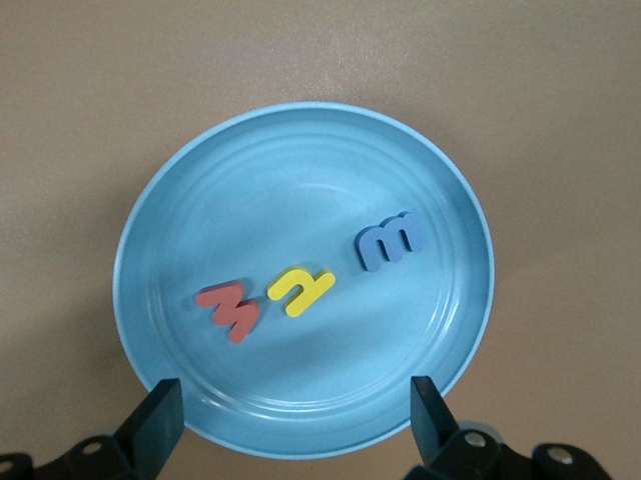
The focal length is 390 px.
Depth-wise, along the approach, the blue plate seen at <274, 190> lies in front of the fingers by 5.0 cm.
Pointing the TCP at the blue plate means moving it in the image up.
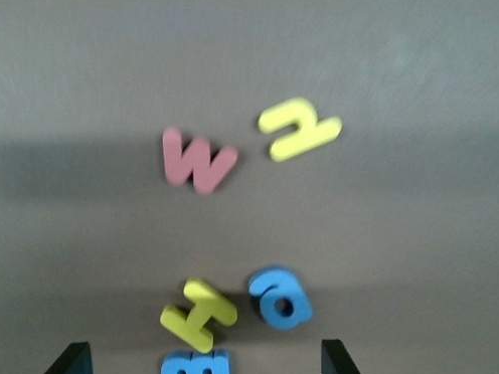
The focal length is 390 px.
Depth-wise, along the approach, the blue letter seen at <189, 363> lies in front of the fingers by 4.0 cm.
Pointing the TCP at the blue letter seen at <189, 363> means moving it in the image down.
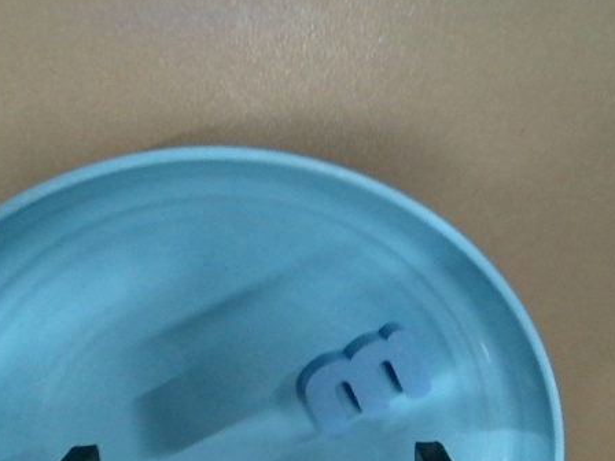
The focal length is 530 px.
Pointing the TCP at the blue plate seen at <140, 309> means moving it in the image up.
